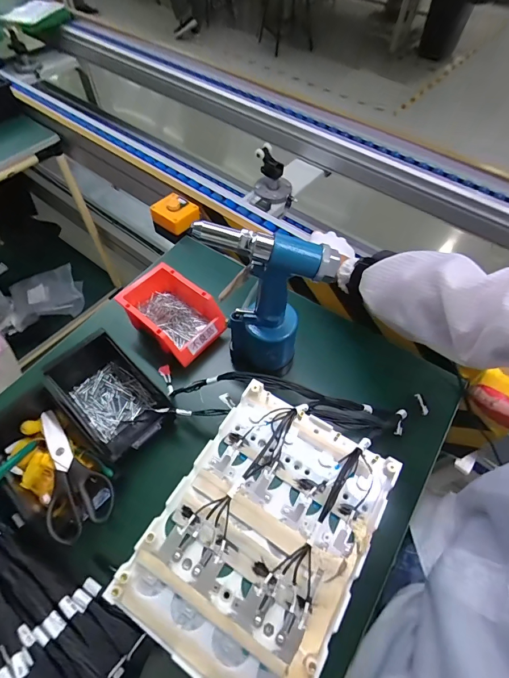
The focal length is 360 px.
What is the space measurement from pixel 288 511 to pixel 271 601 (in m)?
0.072

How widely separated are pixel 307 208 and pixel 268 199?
423mm

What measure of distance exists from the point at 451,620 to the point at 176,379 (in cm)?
44.8

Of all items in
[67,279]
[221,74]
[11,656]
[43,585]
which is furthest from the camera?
[67,279]

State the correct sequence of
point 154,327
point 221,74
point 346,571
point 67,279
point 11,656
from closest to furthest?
1. point 346,571
2. point 11,656
3. point 154,327
4. point 221,74
5. point 67,279

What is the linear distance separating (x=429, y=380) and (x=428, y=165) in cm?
60.3

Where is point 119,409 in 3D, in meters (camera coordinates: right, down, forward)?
(-0.209, 0.110, 0.551)

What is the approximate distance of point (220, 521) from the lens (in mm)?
330

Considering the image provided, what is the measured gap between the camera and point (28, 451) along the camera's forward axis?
0.476 meters

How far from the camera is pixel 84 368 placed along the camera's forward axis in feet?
1.889

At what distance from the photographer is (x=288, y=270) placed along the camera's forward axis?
15.77 inches

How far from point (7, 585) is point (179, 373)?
336mm

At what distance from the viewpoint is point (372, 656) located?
15.46 inches

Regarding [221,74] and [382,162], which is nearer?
[382,162]

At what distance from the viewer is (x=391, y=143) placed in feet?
3.324

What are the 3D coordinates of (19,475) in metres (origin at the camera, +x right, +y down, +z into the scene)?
(-0.310, 0.180, 0.467)

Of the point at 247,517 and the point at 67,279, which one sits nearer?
the point at 247,517

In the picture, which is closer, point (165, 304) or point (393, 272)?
point (393, 272)

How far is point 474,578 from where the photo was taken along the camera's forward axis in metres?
0.335

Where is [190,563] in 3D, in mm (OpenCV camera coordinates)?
(-58, 201, 318)

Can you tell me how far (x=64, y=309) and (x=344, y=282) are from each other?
4.262ft

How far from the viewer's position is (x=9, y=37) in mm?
1564

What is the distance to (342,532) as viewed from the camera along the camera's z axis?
330mm
